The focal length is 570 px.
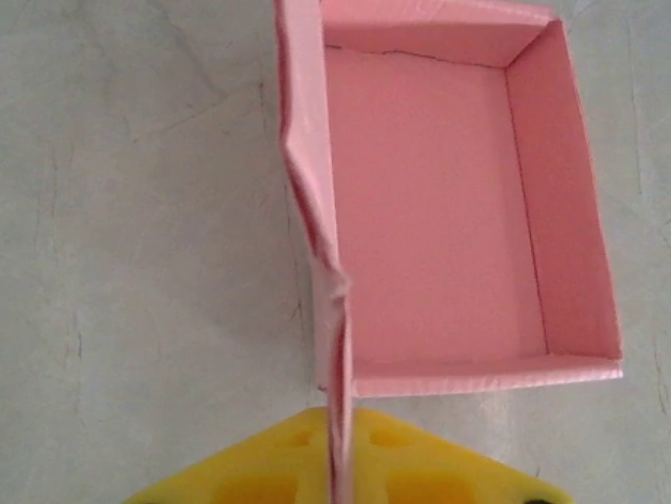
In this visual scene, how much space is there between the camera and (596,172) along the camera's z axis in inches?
10.60

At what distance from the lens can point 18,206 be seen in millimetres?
210

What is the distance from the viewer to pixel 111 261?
8.37 inches

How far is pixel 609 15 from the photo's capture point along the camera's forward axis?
0.29 metres

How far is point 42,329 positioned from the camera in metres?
0.20

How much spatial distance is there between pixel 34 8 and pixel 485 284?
0.22m

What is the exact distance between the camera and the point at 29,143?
21.6cm

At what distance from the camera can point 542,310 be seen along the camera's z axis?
238 mm

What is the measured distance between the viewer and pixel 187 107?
233 mm

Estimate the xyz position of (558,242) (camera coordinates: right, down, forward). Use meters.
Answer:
(0.090, -0.004, 0.231)

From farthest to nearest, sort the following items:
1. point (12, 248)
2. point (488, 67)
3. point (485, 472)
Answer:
point (488, 67) > point (12, 248) > point (485, 472)

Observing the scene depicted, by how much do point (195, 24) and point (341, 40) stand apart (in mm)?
64

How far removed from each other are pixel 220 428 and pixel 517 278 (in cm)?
13.2

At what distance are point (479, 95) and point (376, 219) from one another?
8.0 cm

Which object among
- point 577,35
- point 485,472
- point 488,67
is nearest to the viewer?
point 485,472

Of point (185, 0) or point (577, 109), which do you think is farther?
point (185, 0)

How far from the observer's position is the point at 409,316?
22.6cm

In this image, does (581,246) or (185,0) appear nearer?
(581,246)

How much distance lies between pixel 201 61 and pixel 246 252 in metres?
0.09

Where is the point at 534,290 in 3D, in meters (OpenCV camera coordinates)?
(0.084, 0.016, 0.240)

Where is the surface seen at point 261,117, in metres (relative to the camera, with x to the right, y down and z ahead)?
(-0.031, -0.057, 0.239)

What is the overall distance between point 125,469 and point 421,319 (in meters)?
0.12

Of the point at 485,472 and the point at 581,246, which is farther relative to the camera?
the point at 581,246
